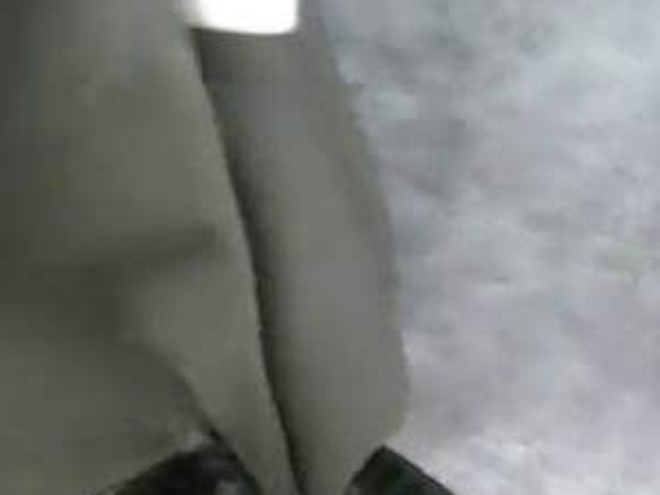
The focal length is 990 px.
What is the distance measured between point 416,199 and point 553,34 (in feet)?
0.10

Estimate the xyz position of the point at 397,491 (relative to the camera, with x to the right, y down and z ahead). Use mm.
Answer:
(8, 30, 120)

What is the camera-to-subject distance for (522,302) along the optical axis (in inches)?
6.07

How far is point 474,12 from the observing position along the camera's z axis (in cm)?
13.7

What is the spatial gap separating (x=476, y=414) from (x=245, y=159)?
0.200 feet

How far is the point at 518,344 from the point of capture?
15.7 cm

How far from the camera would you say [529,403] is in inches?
6.36

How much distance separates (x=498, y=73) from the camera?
0.14m

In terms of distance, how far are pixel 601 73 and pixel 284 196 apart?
48mm

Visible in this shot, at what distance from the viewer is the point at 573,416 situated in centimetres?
16.2

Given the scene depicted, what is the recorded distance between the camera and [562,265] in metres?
0.15

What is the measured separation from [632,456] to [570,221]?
0.147 ft

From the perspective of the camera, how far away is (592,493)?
16.8 centimetres

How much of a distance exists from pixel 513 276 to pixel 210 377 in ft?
0.16

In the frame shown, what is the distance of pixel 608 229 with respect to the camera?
14.9cm

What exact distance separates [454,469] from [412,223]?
1.82 inches

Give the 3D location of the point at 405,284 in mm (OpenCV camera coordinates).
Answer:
(12, 6, 153)

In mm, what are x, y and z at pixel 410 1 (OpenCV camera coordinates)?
(11, -34, 137)
